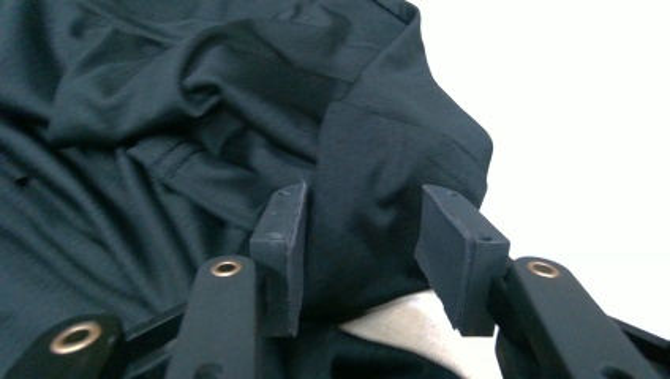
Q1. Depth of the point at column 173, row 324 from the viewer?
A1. 67 mm.

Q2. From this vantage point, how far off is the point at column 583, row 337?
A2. 52 mm.

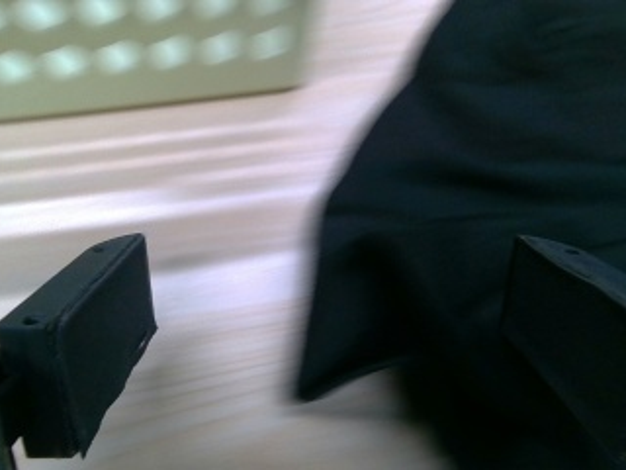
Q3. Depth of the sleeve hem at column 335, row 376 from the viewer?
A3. 95 mm.

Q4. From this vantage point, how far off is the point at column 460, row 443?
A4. 94 mm.

